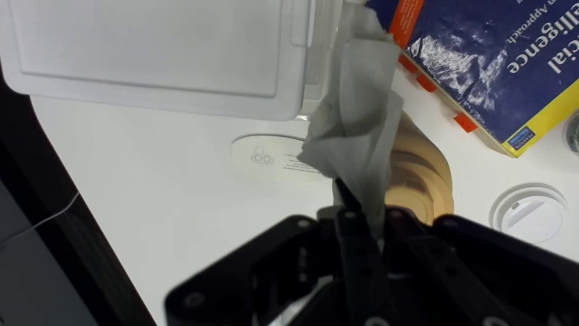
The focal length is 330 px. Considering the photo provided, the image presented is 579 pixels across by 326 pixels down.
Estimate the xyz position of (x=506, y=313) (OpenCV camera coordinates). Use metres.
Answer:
(0.046, 0.033, 0.072)

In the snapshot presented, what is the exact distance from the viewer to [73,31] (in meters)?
0.34

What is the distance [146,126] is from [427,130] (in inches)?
15.45

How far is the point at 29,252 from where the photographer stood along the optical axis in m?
1.41

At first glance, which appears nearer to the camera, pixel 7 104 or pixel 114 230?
pixel 114 230

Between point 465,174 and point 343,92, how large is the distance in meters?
0.35

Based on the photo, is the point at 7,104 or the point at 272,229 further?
the point at 7,104

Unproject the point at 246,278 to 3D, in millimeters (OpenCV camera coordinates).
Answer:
(-13, 32, 92)

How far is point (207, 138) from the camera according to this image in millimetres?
480

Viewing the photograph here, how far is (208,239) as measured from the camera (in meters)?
0.54

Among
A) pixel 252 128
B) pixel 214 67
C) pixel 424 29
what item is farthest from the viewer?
pixel 252 128

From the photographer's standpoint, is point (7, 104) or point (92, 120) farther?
point (7, 104)

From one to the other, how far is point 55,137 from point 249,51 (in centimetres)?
39.3

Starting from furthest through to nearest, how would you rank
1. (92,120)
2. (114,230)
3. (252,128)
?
(114,230) > (92,120) > (252,128)

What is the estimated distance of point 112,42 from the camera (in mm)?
334

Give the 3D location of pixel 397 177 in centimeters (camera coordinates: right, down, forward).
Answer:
(6.4, 0.9, 20.2)

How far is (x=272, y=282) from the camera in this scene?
104 mm

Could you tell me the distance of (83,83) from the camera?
35.3 centimetres

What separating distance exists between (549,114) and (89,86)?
0.49m

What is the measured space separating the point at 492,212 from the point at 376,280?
43.4 cm

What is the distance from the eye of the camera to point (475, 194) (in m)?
0.44

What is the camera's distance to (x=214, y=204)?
1.694ft
